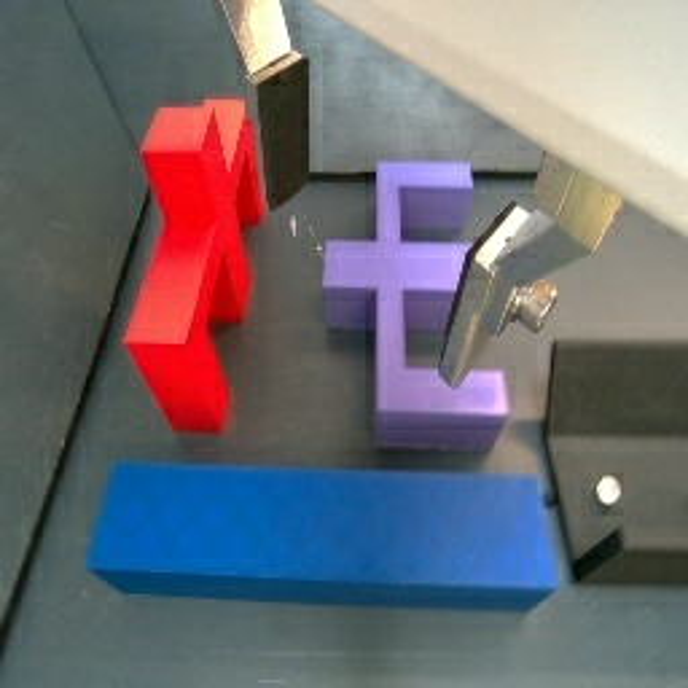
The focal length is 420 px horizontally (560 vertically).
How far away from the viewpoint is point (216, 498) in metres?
0.191

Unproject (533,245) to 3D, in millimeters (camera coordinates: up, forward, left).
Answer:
(18, 101, -48)

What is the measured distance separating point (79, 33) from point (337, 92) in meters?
0.209

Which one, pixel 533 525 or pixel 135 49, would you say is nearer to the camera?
pixel 533 525

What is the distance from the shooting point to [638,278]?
0.291 m

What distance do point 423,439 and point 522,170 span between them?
20.2cm

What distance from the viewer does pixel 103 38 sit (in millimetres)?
334

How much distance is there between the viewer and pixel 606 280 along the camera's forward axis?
290 millimetres

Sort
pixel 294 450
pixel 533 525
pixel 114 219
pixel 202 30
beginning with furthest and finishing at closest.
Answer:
pixel 202 30 > pixel 114 219 > pixel 294 450 > pixel 533 525

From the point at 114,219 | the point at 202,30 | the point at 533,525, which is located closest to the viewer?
the point at 533,525

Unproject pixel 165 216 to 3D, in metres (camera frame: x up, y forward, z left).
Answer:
(0.054, 0.229, 0.093)

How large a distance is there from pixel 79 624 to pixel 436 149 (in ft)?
1.076

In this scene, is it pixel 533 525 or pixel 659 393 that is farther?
pixel 659 393

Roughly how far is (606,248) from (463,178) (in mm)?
113

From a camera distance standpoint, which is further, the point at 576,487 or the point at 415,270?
the point at 415,270

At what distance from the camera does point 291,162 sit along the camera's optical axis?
0.169m

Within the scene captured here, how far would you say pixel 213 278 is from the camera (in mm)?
227

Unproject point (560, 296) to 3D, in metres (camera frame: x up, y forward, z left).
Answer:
(0.026, 0.285, -0.153)

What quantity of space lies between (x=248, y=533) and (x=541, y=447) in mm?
165

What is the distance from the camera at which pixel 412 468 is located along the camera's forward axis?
234mm

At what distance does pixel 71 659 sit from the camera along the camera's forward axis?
0.643ft

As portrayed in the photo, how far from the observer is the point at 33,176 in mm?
269

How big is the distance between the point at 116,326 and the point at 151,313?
0.102m
